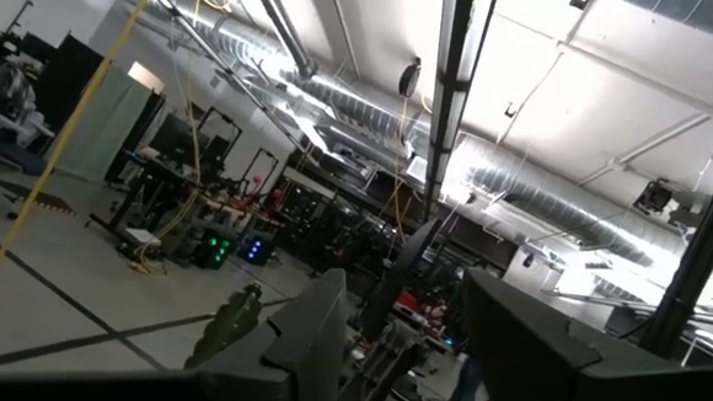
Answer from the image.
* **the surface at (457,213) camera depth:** 545 cm
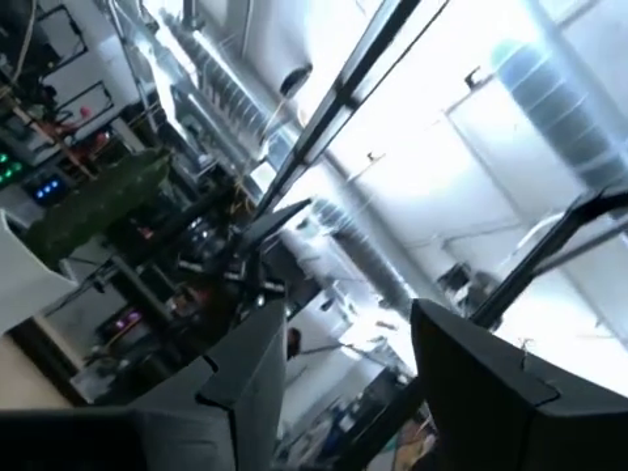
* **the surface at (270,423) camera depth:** 8 cm
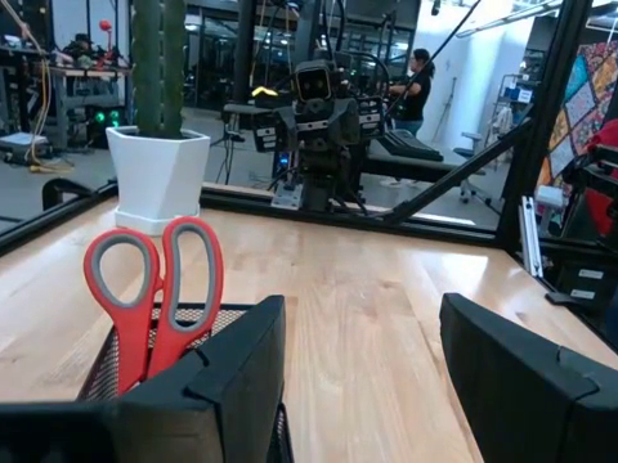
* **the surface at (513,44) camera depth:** 462 cm
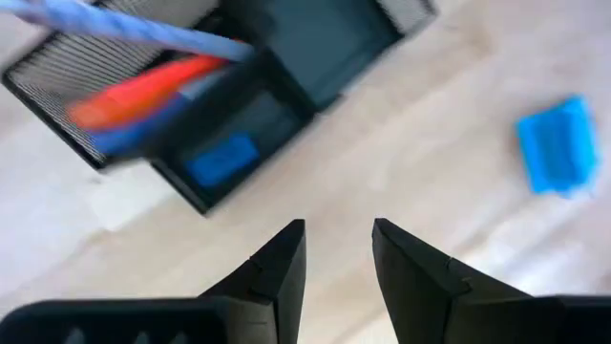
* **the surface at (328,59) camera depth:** 24 cm
